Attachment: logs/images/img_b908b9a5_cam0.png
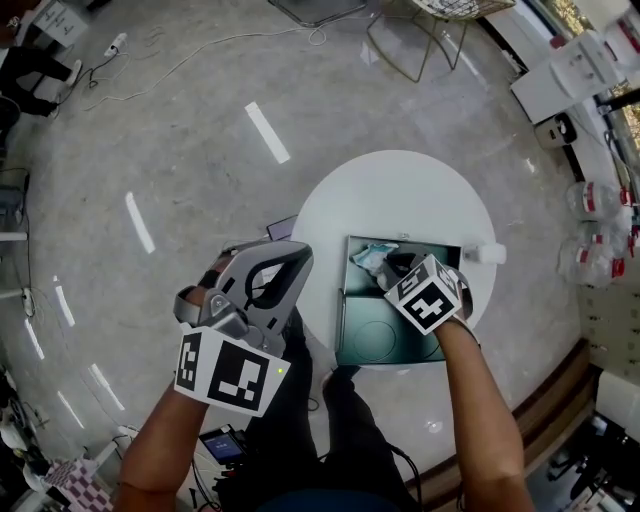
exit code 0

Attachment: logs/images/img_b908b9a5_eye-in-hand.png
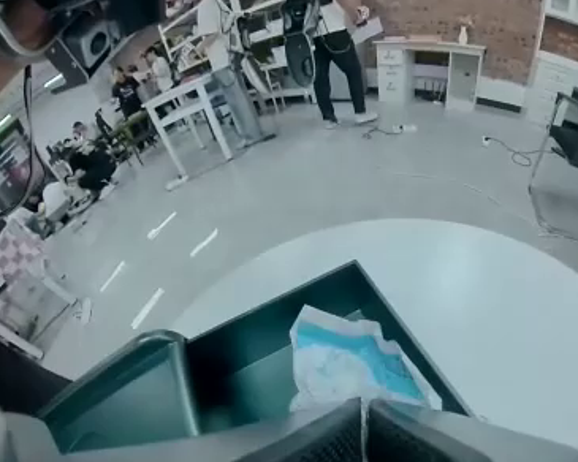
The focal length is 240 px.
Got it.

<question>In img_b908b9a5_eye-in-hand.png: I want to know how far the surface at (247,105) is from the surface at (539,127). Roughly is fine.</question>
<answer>3.7 meters</answer>
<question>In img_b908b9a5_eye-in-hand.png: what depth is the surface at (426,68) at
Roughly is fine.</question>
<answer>3.1 meters</answer>
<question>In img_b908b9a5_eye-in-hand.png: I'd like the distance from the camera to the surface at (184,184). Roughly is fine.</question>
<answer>2.9 meters</answer>
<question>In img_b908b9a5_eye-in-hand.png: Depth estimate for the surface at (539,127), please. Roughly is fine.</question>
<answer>1.9 meters</answer>
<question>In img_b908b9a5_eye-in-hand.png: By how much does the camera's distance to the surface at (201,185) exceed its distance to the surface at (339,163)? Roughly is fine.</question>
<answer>0.5 meters</answer>
